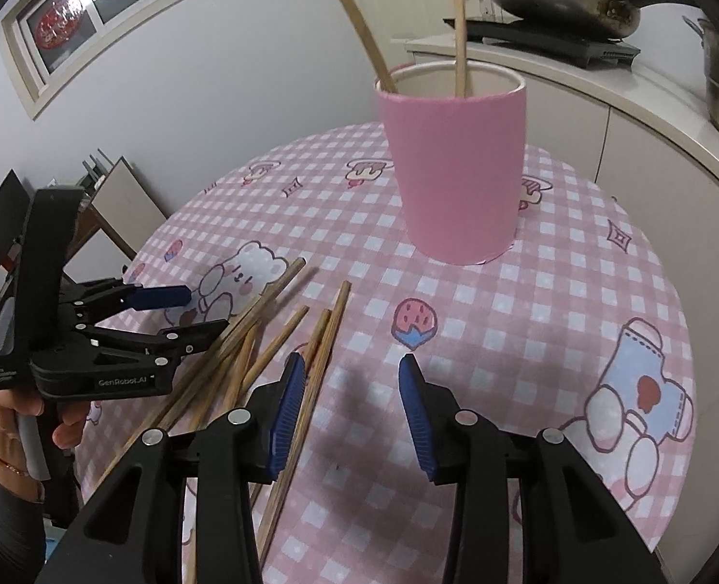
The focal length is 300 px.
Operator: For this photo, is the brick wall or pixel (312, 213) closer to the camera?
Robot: not in this picture
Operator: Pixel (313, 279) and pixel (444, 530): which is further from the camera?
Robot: pixel (313, 279)
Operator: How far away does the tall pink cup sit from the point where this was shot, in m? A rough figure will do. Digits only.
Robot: 0.13
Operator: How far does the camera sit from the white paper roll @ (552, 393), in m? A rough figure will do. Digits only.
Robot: no white paper roll visible
